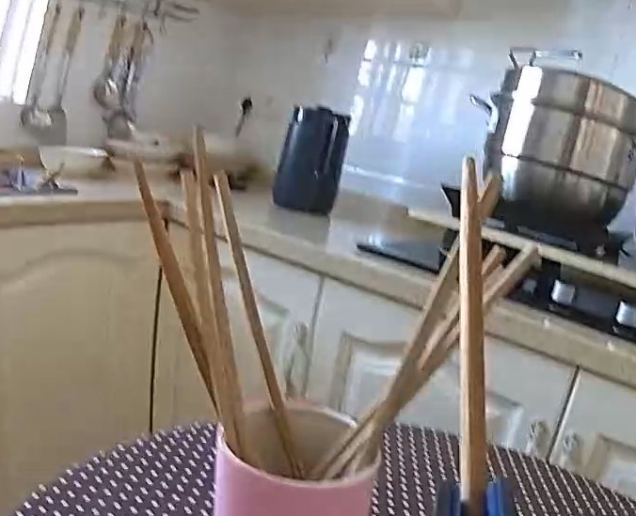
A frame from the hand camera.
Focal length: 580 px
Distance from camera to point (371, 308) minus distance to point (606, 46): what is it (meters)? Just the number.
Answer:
-0.299
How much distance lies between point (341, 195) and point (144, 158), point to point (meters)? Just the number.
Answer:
0.543
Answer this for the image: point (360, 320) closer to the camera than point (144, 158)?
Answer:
Yes.
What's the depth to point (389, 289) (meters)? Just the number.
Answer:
0.824
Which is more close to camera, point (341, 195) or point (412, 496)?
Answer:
point (412, 496)
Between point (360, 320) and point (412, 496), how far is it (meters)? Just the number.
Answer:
0.446
